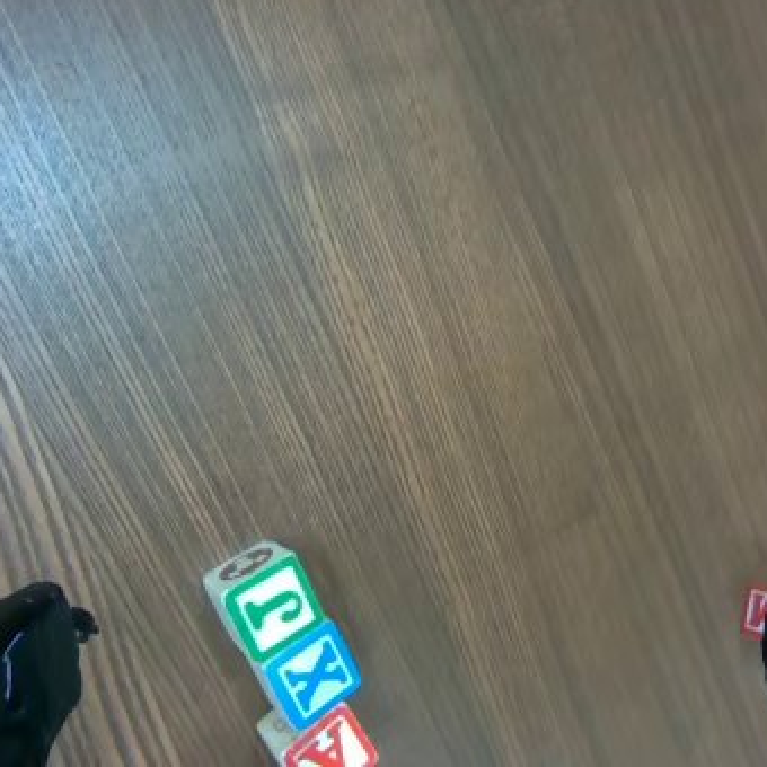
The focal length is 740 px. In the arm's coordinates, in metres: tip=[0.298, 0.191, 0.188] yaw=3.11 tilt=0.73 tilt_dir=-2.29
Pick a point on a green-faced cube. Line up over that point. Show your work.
Green-faced cube: pixel (260, 589)
Going straight down, the gripper lands at: (158, 489)
Offset right in the image ≈ 0.031 m
Offset up in the image ≈ -0.034 m
Image right, in the arm's axes = (cos(yaw), sin(yaw)) = (cos(3.11), sin(3.11)) = (-1.000, 0.032)
Image up, in the arm's axes = (-sin(yaw), cos(yaw)) = (-0.032, -1.000)
Move = offset right × image right + offset up × image up = 0.031 × (-1.000, 0.032) + (-0.034) × (-0.032, -1.000) = (-0.030, 0.035) m
Target = tip + move = (0.298, 0.191) + (-0.030, 0.035) = (0.268, 0.226) m
Length of the move = √((-0.030)² + 0.035²) = 0.046 m
Lined up before the move (within 0.02 m)? 0.046 ≥ 0.02, so no
